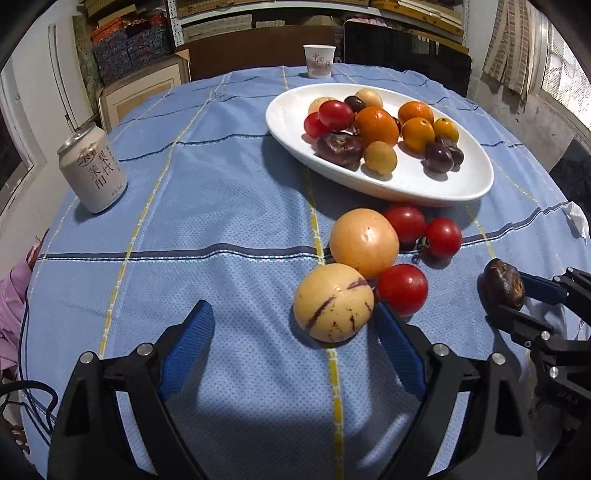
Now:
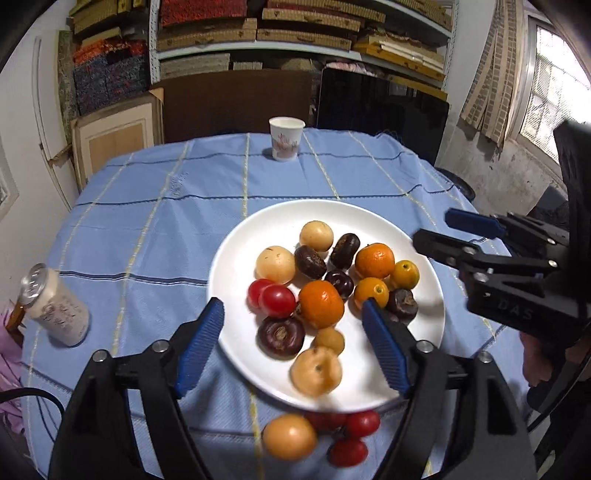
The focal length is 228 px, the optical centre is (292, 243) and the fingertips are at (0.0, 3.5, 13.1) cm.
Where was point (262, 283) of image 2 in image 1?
[318, 109]
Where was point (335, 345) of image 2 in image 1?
[389, 157]
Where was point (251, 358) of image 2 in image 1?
[314, 159]
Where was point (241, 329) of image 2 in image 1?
[299, 147]
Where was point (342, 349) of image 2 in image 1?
[395, 166]
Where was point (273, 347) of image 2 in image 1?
[333, 150]
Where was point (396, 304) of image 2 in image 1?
[443, 143]
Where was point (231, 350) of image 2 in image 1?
[294, 152]
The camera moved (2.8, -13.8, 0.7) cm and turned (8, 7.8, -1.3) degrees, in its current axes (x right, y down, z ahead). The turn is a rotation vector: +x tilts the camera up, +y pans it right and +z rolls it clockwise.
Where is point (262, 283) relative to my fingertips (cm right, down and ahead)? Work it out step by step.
Match in image 1: (318, 109)
Lens distortion: too large to triangulate
Depth by eye ≈ 21.1 cm
Right of the camera = (x - centre x) · depth / focal length = (262 - 292) · 21.1 / 228 = -2.8 cm
Down from the camera = (y - centre y) · depth / focal length = (283 - 243) · 21.1 / 228 = 3.7 cm
From the fingertips = (right, down, depth) - fingertips = (-2.8, 3.7, 21.1) - (0.0, 3.5, 13.1) = (-2.8, 0.2, 8.0) cm
Would the fingertips close on that exact spot? no
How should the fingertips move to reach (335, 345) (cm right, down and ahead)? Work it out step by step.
Match in image 1: (389, 157)
Lens distortion: too large to triangulate
Depth by eye ≈ 17.8 cm
Right of the camera ≈ 3.7 cm
Down from the camera ≈ 8.7 cm
From the fingertips = (right, down, depth) - fingertips = (3.7, 8.7, 17.8) - (0.0, 3.5, 13.1) = (3.7, 5.2, 4.7) cm
Would the fingertips close on that exact spot? no
